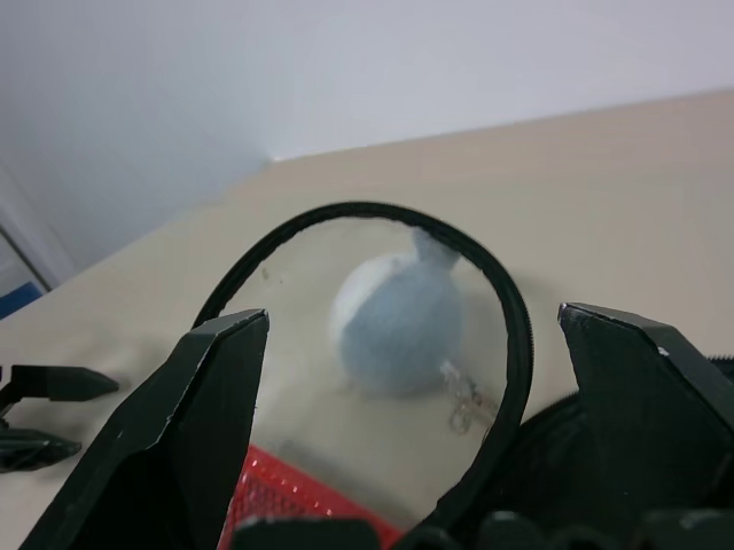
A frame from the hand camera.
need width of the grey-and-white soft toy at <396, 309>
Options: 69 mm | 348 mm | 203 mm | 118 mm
69 mm
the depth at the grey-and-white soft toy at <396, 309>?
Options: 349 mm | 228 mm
228 mm
